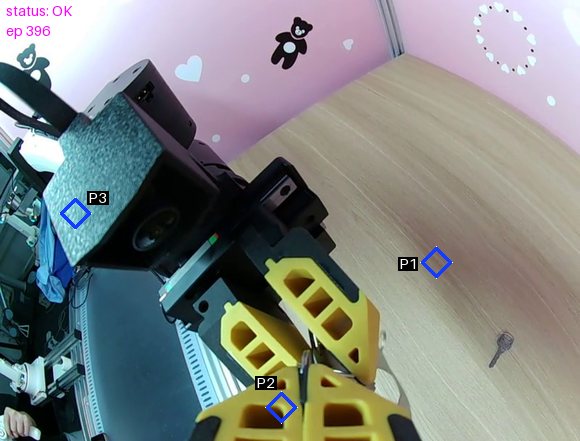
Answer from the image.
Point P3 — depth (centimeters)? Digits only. 5.9
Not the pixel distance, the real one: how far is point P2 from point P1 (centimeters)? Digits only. 41.2
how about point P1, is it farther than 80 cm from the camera no
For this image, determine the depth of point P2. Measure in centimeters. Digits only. 6.8
